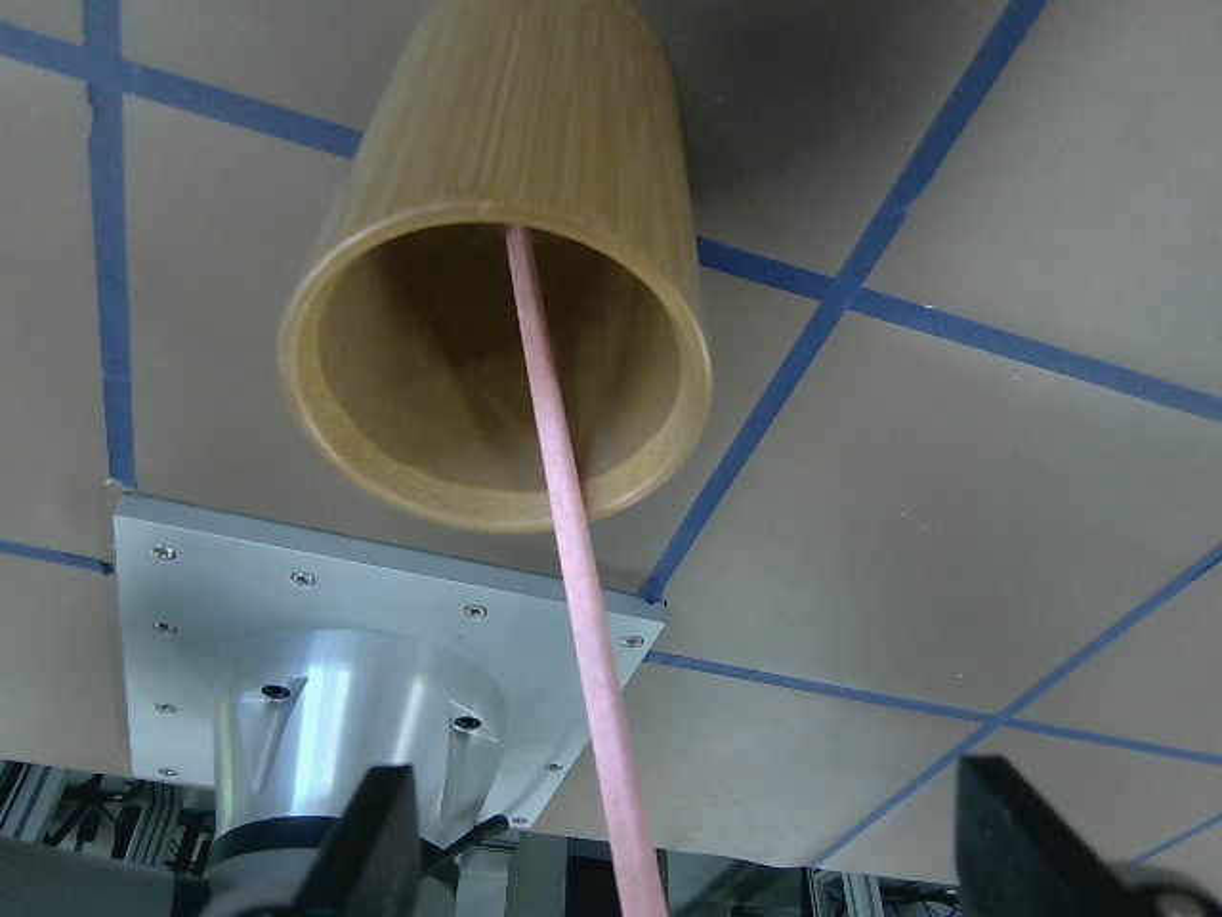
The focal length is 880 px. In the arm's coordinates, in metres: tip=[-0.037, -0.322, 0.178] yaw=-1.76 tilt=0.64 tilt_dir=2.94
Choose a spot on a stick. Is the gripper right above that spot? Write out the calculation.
Stick: pixel (575, 575)
Going straight down, the gripper lands at: (652, 268)
Error right in the picture ≈ -0.019 m
Error up in the picture ≈ 0.022 m, ignoring height (the point only appears below the landing spot because of the viewpoint)
Picture right, in the arm's axes = (cos(yaw), sin(yaw)) = (cos(-1.76), sin(-1.76)) = (-0.188, -0.982)
Picture up, in the arm's axes = (-sin(yaw), cos(yaw)) = (0.982, -0.188)
Move = error right · picture right + error up · picture up = -0.019 · (-0.188, -0.982) + 0.022 · (0.982, -0.188) = (0.025, 0.015) m
New position = tip + move = (-0.037, -0.322) + (0.025, 0.015) = (-0.012, -0.307) m
Distance to move = √(0.025² + 0.015²) = 0.029 m
Lined up (within 0.02 m)? 0.029 ≥ 0.02, so no
